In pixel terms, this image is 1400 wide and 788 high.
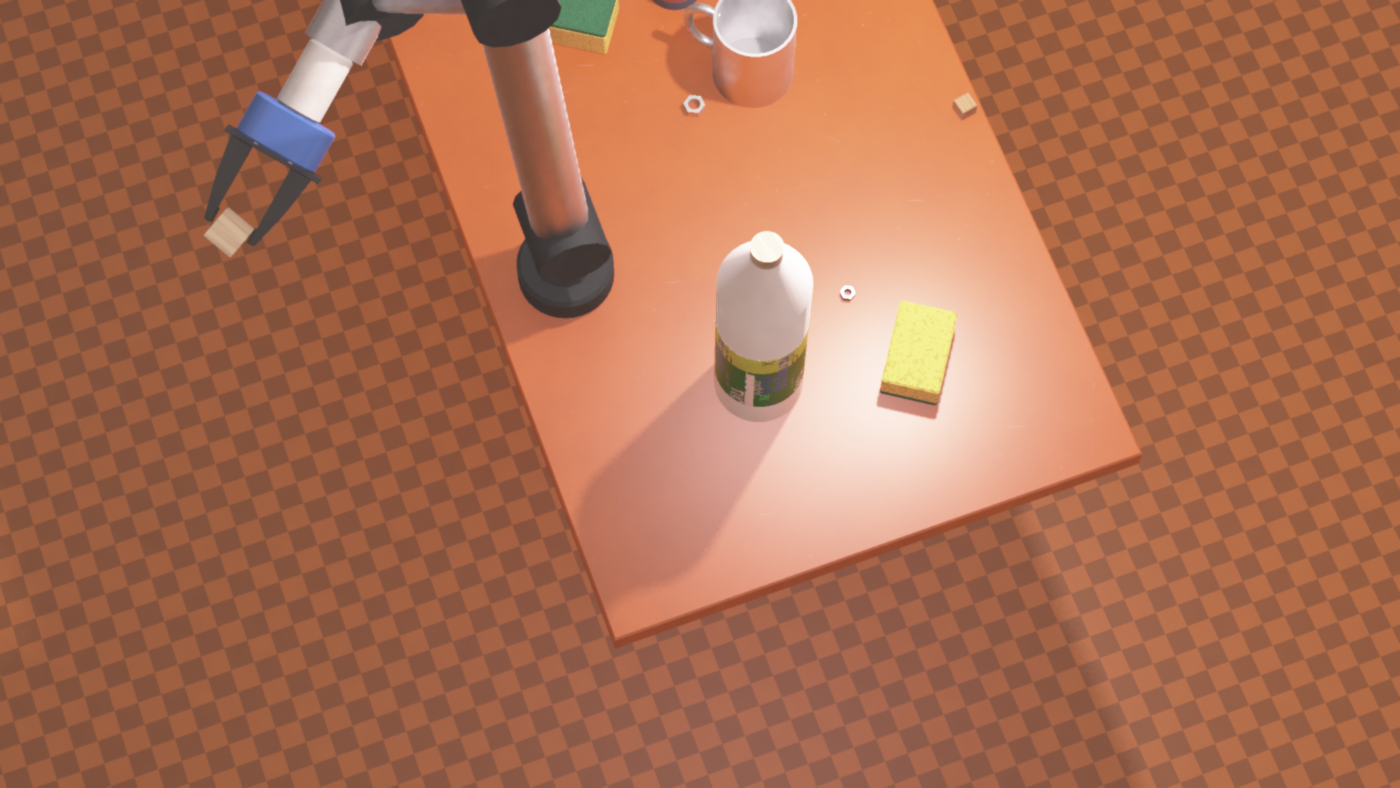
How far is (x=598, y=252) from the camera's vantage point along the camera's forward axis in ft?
8.692

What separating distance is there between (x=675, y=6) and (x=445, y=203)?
0.885 m

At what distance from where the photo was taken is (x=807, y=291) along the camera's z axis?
8.209ft

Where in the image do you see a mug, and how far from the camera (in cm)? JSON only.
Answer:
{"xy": [749, 48], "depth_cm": 286.5}

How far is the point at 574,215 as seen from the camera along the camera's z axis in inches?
102.07

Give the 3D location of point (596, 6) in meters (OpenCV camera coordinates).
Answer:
(-0.107, -0.399, 2.841)

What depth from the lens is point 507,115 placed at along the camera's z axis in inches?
94.32

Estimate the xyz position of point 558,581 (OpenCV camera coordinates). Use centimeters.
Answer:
(-17.9, 23.7, 349.2)

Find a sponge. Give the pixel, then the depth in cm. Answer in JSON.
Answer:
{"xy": [918, 353], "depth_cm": 270.3}

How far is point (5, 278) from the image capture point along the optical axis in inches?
143.58

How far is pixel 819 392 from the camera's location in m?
2.724

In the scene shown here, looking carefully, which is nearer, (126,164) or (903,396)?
(903,396)

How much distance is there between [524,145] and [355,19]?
0.184 metres

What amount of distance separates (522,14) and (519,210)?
1.575 feet

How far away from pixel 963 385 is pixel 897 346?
0.262 ft

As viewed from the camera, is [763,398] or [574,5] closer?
[763,398]

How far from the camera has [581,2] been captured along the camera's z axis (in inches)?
111.90

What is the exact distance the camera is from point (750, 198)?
2804 millimetres
